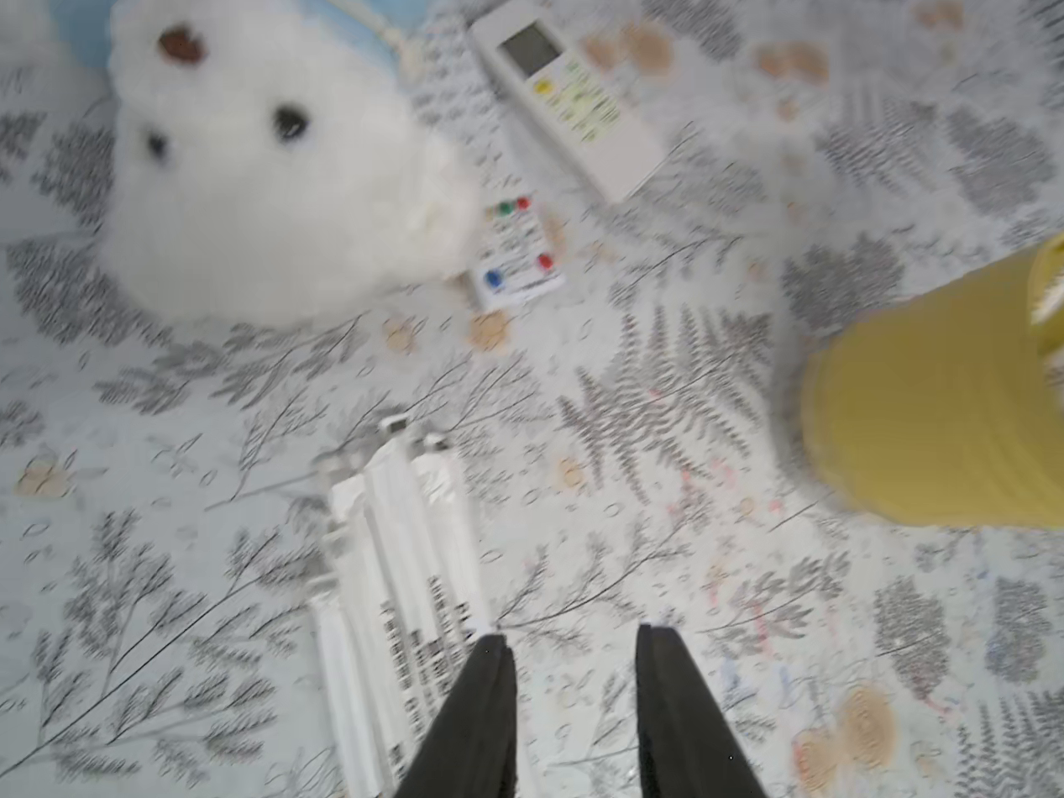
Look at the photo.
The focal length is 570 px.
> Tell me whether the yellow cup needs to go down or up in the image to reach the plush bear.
up
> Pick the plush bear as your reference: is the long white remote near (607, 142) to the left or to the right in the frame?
right
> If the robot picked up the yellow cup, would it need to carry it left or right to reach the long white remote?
left
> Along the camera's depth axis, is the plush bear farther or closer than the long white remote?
closer
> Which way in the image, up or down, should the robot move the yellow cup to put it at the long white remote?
up
